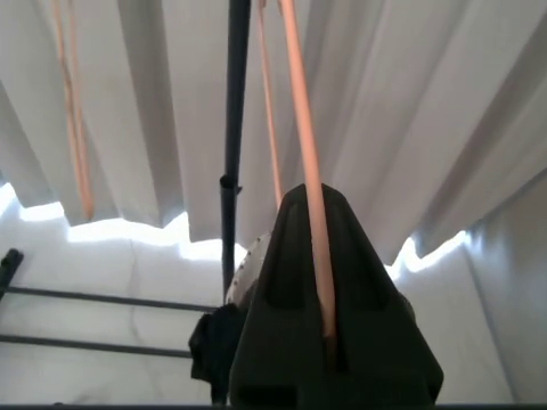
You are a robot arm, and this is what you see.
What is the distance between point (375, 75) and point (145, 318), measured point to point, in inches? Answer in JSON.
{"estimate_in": 37.5}

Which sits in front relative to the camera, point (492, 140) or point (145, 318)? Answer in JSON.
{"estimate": "point (492, 140)"}

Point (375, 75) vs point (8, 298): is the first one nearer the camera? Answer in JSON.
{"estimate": true}

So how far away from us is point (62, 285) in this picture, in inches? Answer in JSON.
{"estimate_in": 46.1}

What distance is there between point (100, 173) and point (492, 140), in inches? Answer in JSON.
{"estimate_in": 43.9}

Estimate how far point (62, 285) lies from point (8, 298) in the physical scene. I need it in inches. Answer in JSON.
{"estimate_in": 6.0}

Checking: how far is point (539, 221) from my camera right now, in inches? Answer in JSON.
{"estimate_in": 45.1}

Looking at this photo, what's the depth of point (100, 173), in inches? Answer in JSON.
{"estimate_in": 44.1}

